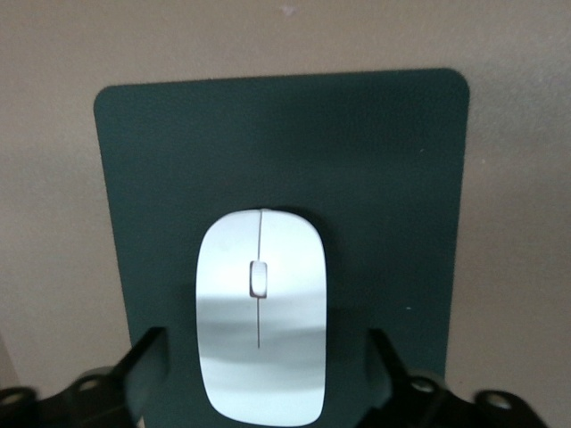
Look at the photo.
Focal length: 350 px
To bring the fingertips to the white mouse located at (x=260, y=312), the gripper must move 0.001 meters to the left, 0.024 meters up and 0.018 meters back.
